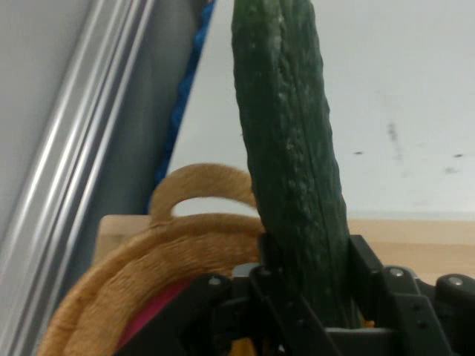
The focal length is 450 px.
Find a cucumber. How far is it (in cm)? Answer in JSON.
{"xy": [293, 163], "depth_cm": 14.9}
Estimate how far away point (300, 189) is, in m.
0.151
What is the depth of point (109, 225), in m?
0.435
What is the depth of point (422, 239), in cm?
36.2
